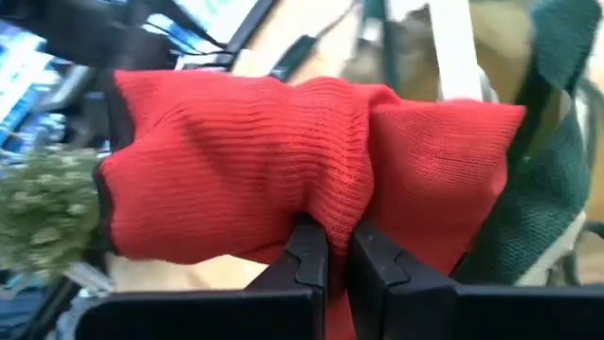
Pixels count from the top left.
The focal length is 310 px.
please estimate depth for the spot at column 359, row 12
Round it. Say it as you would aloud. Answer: Forty-five centimetres
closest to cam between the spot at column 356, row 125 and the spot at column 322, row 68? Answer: The spot at column 356, row 125
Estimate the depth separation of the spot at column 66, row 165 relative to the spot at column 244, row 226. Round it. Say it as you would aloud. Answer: Thirty-one centimetres
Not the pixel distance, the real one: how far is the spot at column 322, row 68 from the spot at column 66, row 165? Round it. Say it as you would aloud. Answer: Thirty-seven centimetres
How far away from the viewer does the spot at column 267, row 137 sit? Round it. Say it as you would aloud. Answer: Nine centimetres
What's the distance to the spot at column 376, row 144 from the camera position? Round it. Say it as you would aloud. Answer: Ten centimetres
